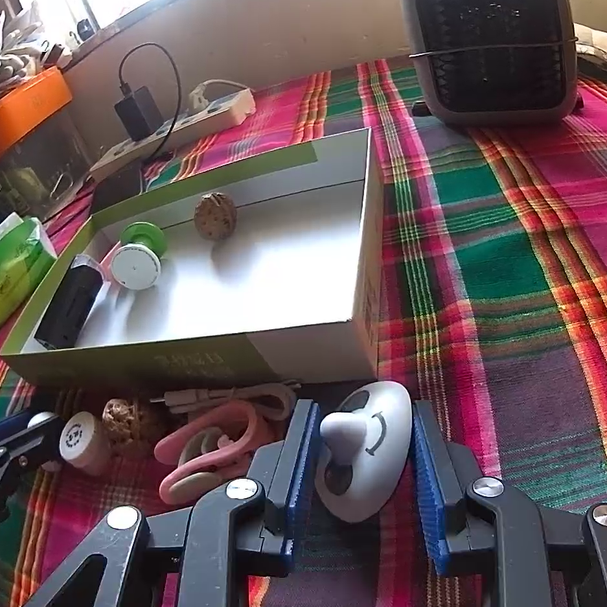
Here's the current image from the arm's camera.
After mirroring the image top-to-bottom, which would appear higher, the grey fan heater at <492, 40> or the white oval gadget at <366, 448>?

the white oval gadget

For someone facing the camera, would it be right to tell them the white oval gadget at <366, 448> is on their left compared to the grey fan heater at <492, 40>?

no

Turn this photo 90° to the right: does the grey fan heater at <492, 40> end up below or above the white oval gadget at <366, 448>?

below

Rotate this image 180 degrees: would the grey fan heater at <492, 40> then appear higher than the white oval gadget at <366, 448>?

no

